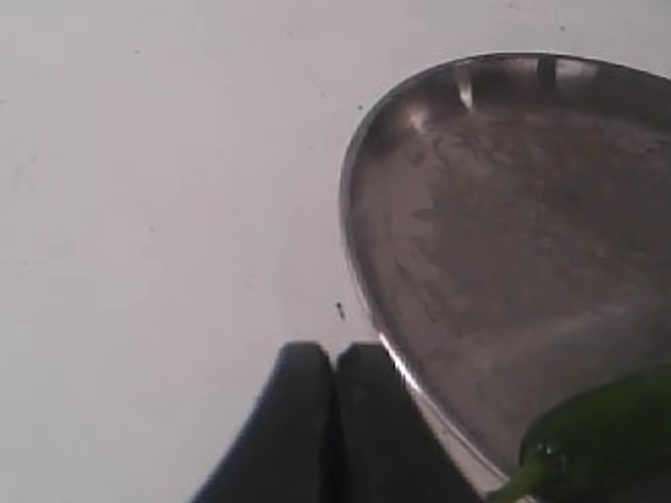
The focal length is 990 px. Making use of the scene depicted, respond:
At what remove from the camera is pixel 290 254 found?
1.062 ft

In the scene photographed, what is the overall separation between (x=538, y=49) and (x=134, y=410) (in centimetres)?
29.5

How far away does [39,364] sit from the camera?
0.876 ft

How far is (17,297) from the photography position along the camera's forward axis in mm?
281

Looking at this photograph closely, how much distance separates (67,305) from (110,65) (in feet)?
0.401

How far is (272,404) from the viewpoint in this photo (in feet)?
0.329

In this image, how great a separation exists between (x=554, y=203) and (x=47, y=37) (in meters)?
0.204

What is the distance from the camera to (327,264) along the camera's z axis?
1.065 feet

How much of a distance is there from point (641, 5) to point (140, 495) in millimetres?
421

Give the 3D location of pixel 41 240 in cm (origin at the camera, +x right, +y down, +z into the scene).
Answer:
(-8.8, -0.3, 29.8)

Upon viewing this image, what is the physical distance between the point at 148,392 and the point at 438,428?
3.24 inches

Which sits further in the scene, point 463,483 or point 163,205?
point 163,205

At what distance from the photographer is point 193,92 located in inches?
14.73

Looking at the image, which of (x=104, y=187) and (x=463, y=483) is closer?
(x=463, y=483)

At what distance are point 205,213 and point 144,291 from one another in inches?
1.65

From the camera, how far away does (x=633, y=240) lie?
1.260ft

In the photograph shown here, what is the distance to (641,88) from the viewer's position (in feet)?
1.492

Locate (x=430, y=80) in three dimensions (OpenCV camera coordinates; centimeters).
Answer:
(4.0, -7.1, 41.2)

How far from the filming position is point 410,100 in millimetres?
402

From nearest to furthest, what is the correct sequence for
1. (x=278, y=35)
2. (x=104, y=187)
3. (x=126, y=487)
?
(x=126, y=487), (x=104, y=187), (x=278, y=35)

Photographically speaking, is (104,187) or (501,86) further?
(501,86)

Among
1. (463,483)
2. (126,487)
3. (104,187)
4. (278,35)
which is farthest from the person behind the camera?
(278,35)

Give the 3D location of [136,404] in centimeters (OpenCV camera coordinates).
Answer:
(-5.2, 4.0, 26.6)
